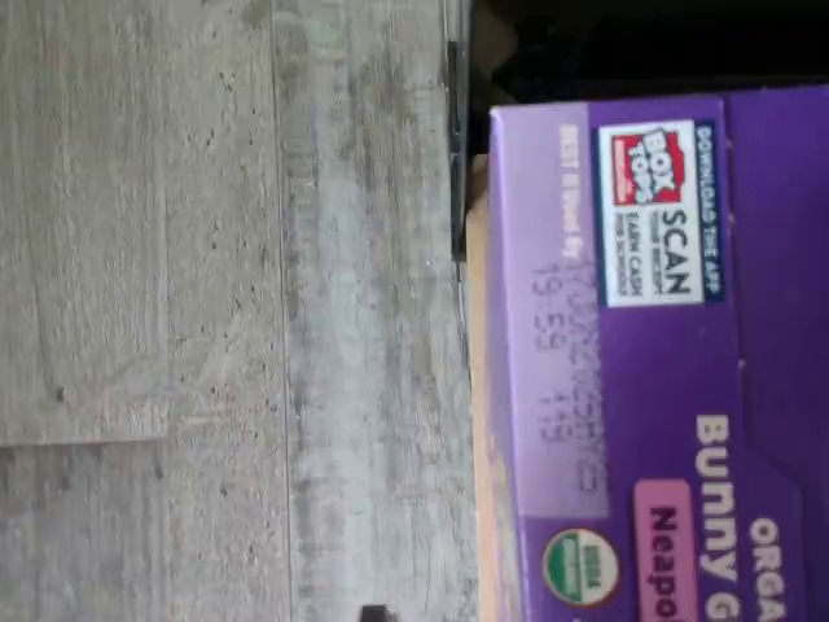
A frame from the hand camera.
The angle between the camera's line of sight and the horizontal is 84 deg.
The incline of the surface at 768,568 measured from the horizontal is 2 deg.
